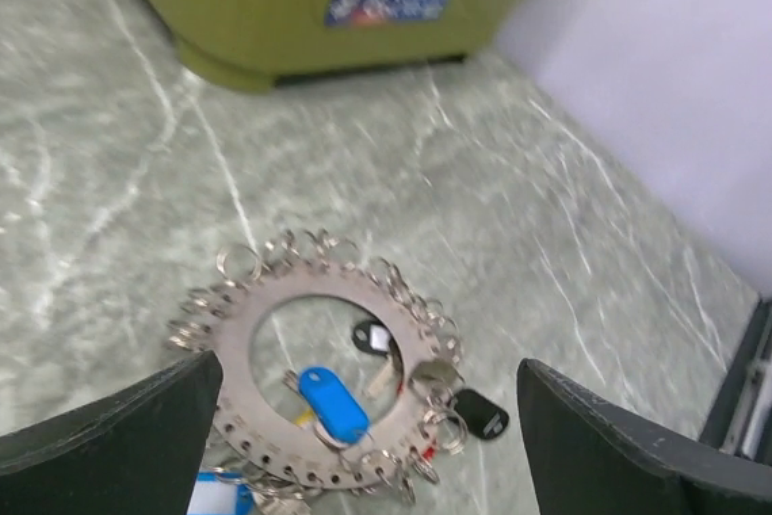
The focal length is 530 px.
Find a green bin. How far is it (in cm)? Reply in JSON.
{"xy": [248, 31], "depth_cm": 33.6}
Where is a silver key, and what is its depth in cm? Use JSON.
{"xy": [294, 511], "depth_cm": 24.6}
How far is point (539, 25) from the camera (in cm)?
60.0
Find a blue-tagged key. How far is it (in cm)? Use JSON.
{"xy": [336, 407], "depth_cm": 26.8}
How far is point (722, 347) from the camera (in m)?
0.462
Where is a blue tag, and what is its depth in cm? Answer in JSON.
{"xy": [218, 504], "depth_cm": 23.4}
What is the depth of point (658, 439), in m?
0.090
